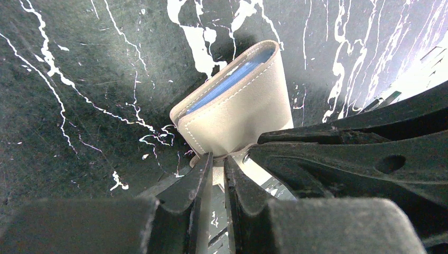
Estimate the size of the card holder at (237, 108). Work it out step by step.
Actual size ≈ 7.1 cm
Edges: (186, 141), (285, 78)
Apparent size = √((285 - 186)² + (141 - 78)²) = 117 px
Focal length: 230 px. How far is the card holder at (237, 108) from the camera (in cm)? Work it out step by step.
Depth = focal length × actual size / apparent size = 230 × 7.1 / 117 = 14.0 cm
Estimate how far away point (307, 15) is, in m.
0.157
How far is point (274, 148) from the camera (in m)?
0.126
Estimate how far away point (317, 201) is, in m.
0.033
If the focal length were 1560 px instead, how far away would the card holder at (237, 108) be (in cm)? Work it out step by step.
Depth = focal length × actual size / apparent size = 1560 × 7.1 / 117 = 94.7 cm
